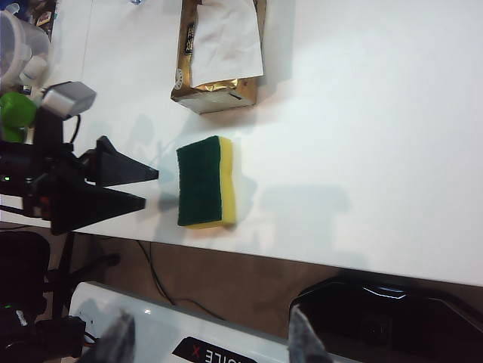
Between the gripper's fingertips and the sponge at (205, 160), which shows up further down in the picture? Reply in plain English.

In the picture, the gripper's fingertips appear further down.

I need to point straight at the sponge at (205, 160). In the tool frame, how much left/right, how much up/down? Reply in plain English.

Move 46 mm to the left and 114 mm down.

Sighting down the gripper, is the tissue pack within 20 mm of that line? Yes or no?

No.

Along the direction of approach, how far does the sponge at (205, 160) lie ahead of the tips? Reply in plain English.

301 mm forward.

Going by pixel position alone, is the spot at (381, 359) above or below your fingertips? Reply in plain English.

The spot at (381, 359) appears below the fingertips in the photo.

